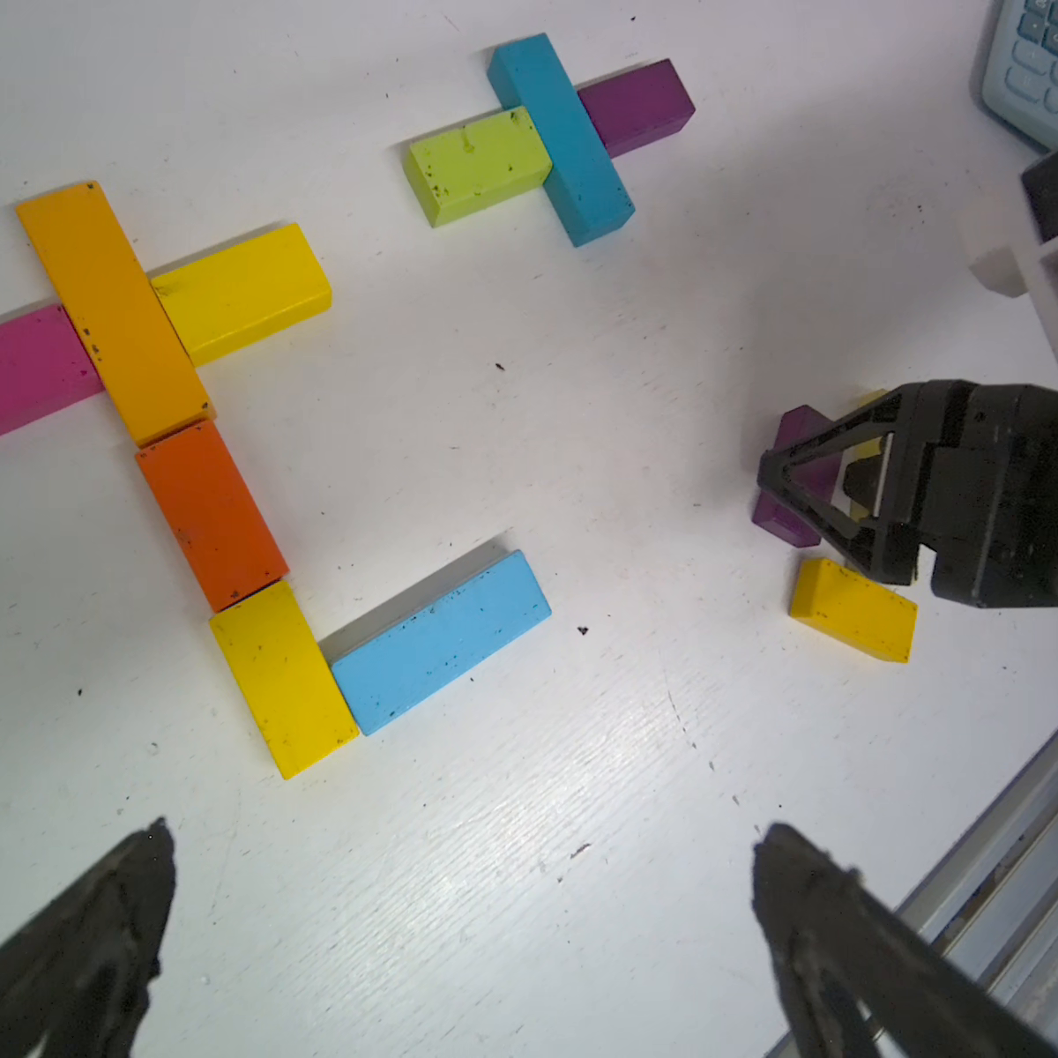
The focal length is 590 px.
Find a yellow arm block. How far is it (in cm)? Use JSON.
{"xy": [243, 294], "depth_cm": 22.7}
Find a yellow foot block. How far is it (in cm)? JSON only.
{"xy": [286, 676], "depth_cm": 21.2}
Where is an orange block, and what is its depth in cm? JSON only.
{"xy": [213, 512], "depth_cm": 21.4}
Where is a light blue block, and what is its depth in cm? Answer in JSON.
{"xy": [437, 642], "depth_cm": 22.8}
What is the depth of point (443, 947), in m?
0.228
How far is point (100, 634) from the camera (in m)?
0.212
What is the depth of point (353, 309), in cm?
25.2
